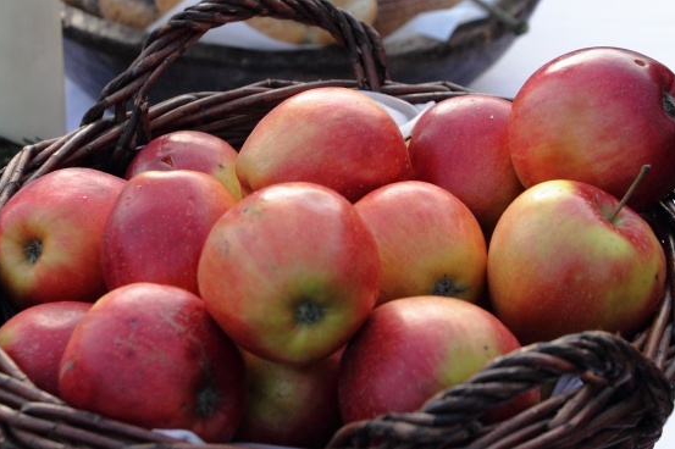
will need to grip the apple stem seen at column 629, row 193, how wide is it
Roughly 0.003 m.
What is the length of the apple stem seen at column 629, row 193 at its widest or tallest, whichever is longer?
I'd put the apple stem seen at column 629, row 193 at 0.028 m.
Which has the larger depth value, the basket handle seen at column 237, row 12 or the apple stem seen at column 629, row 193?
The basket handle is the more distant one.
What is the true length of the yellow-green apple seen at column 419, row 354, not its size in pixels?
Probably 0.067 m.
